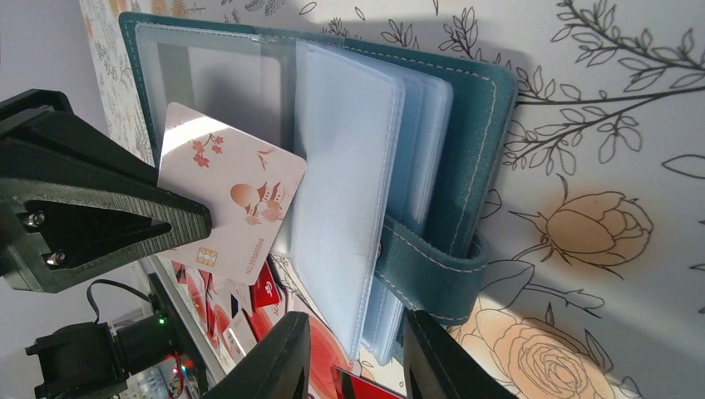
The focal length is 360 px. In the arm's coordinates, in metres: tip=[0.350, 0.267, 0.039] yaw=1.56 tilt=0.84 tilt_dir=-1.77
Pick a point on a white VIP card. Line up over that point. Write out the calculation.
White VIP card: at (224, 168)
Going straight down, the gripper lands at: (402, 306)
Error right in the image ≈ -0.078 m
Error up in the image ≈ 0.032 m
Image right, in the arm's axes = (cos(yaw), sin(yaw)) = (cos(1.56), sin(1.56)) = (0.011, 1.000)
Image up, in the arm's axes = (-sin(yaw), cos(yaw)) = (-1.000, 0.011)
Move = error right · image right + error up · image up = -0.078 · (0.011, 1.000) + 0.032 · (-1.000, 0.011) = (-0.033, -0.078) m
Target = tip + move = (0.350, 0.267) + (-0.033, -0.078) = (0.317, 0.189) m
Distance to move = √((-0.033)² + (-0.078)²) = 0.085 m
Lined up before the move (within 0.02 m)? 0.085 ≥ 0.02, so no
